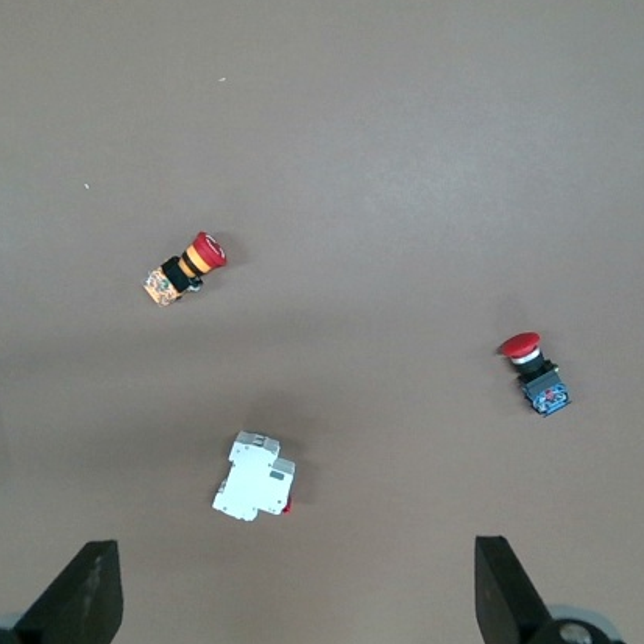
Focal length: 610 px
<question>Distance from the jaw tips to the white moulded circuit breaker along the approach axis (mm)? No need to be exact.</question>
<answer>412</answer>
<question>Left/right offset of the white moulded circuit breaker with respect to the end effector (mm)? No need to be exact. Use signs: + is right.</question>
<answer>-61</answer>
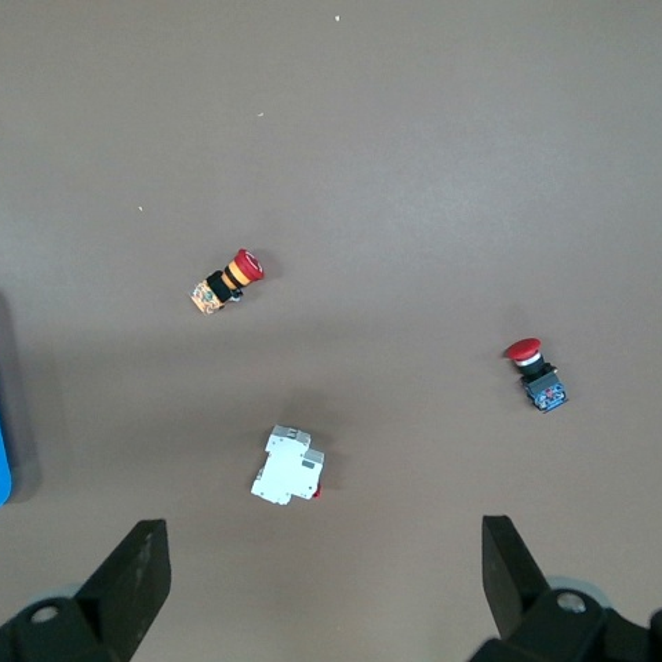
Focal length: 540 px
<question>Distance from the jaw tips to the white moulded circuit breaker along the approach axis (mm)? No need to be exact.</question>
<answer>412</answer>
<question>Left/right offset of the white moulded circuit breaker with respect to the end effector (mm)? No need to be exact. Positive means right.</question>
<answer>-58</answer>
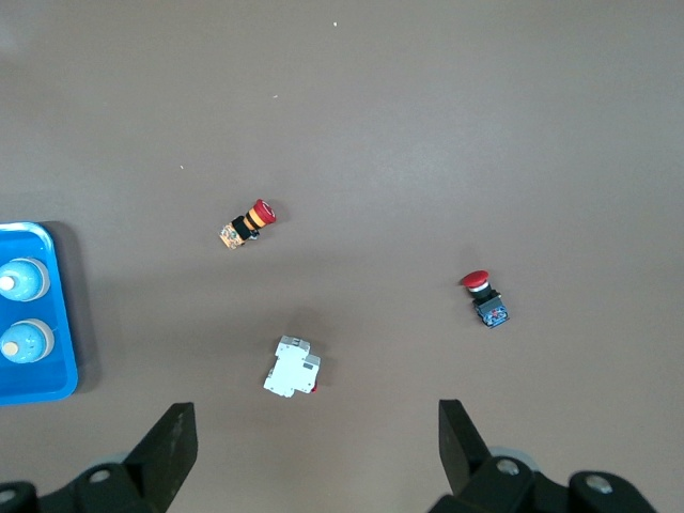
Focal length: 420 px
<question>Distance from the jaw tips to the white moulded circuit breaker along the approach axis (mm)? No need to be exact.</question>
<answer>412</answer>
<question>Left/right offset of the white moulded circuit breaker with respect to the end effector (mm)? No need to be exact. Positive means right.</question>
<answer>-55</answer>
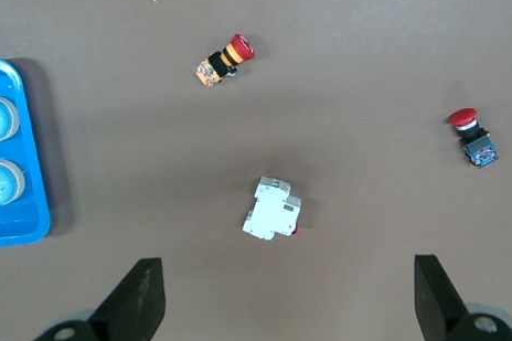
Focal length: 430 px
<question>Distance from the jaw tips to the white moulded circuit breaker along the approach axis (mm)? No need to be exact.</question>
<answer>411</answer>
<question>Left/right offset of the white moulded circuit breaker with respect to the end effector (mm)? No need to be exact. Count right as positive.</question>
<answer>-44</answer>
